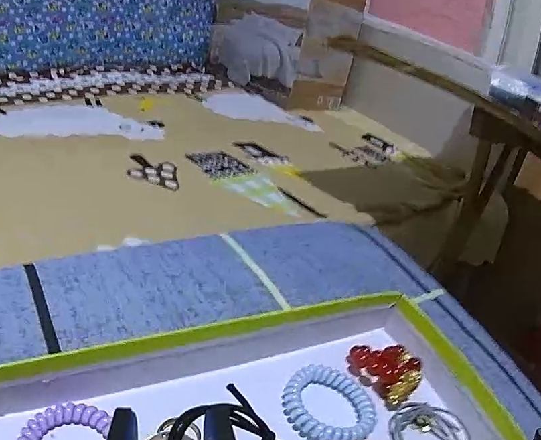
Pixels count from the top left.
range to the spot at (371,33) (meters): 1.321
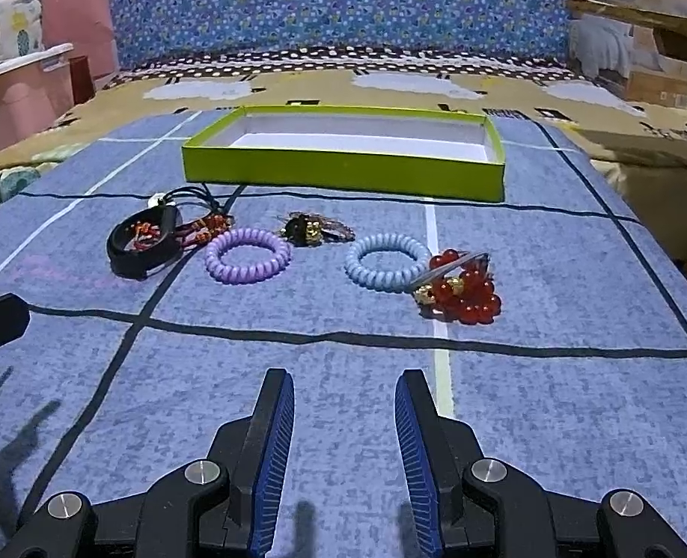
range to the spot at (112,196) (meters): 0.376
